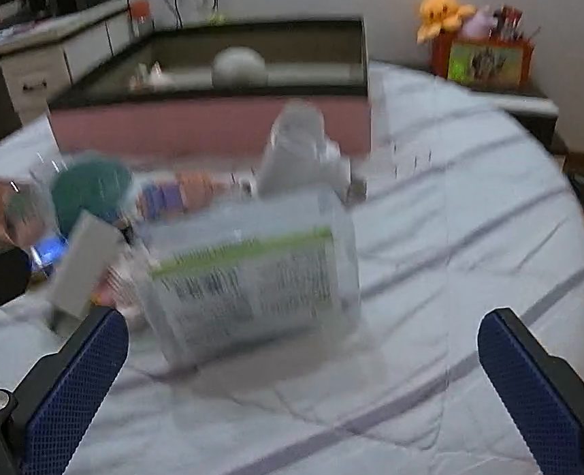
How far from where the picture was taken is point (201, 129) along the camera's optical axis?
30.7 cm

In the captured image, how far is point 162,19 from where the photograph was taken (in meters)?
1.40

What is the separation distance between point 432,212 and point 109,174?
20.9cm

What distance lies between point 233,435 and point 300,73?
392 millimetres

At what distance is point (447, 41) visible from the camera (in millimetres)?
1121

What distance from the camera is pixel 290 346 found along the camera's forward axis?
0.18 meters

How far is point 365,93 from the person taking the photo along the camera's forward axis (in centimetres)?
27.3

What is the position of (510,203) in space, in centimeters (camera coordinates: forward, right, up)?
(24.1, 13.8, 1.9)

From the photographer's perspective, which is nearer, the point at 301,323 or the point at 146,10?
the point at 301,323

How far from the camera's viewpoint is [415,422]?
146 mm

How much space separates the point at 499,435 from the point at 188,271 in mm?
135

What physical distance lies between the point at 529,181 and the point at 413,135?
0.329ft

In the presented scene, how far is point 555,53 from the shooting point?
4.037 feet

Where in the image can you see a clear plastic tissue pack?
[251,278]

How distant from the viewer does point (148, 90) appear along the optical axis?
0.962 ft

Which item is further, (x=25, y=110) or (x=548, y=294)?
(x=25, y=110)

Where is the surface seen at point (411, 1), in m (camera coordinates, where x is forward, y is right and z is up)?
(1.233, 0.411, 0.800)

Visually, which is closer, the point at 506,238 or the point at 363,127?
the point at 506,238
